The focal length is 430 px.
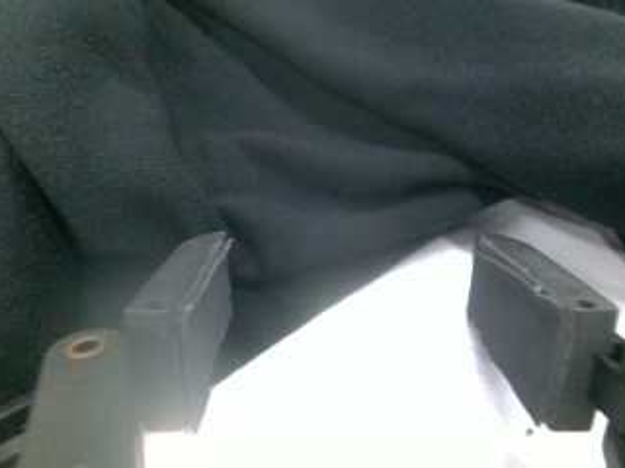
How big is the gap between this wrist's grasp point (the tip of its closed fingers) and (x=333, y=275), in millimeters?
6

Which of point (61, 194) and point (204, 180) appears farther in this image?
point (204, 180)

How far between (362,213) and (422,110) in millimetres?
31

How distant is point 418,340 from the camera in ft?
0.398

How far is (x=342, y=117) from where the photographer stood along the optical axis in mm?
125

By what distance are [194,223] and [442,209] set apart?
0.067m

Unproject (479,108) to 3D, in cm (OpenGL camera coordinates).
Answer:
(3.9, 2.9, -9.7)

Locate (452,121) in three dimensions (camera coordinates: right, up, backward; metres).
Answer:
(0.034, 0.027, -0.102)

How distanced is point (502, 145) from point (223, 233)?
0.219ft

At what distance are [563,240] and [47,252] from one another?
14.8 centimetres

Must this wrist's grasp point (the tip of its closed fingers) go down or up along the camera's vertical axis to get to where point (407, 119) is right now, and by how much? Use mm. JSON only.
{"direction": "up", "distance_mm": 36}

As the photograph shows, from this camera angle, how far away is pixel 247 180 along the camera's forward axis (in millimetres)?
123

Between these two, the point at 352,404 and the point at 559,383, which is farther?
the point at 352,404

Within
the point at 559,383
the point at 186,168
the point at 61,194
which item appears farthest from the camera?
the point at 186,168

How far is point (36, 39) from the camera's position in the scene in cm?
9.6

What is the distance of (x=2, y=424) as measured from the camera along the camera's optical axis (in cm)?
6.2

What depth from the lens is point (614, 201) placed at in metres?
0.094

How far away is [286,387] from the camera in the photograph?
0.117m

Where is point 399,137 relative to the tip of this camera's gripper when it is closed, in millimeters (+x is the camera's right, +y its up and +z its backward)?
(15, 33, -5)

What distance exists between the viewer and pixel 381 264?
116mm

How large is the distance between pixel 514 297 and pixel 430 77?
5.6 cm

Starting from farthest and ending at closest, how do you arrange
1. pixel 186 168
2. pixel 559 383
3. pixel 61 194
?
1. pixel 186 168
2. pixel 61 194
3. pixel 559 383

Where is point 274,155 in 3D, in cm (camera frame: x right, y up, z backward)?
(-1.1, 2.3, -12.1)

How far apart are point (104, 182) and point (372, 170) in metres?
0.066

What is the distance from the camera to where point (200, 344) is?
0.075 metres

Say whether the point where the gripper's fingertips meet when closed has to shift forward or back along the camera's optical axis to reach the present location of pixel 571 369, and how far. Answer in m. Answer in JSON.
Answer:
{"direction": "back", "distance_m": 0.043}
